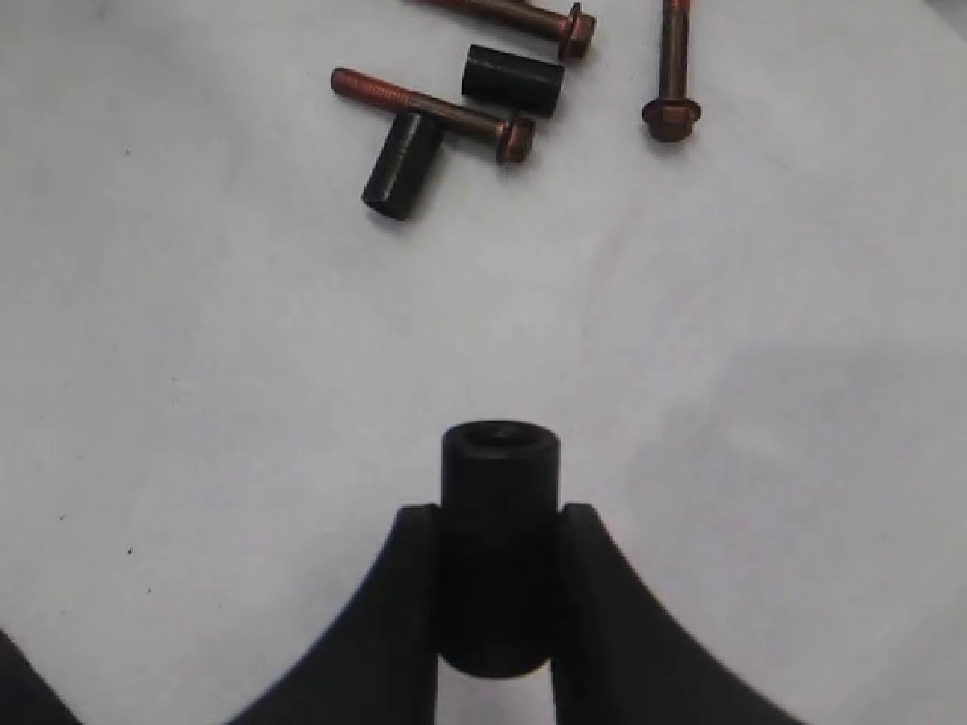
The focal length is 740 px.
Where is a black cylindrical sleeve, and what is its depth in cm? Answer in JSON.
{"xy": [499, 470], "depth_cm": 10.4}
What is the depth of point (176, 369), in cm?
25.2
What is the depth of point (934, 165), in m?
0.273
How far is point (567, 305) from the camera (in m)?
0.261
